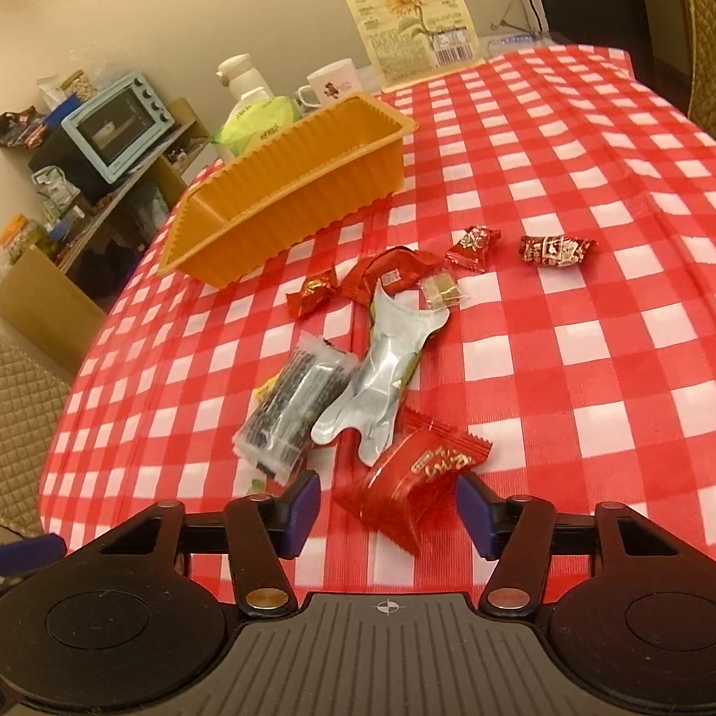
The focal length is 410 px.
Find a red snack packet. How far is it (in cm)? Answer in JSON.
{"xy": [416, 485], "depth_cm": 17.9}
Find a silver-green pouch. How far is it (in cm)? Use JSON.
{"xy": [382, 369], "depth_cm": 22.9}
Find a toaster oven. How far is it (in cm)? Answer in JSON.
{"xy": [118, 127], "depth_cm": 97.0}
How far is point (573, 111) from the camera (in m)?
0.351
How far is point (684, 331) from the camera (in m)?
0.191
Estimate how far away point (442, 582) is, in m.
0.175
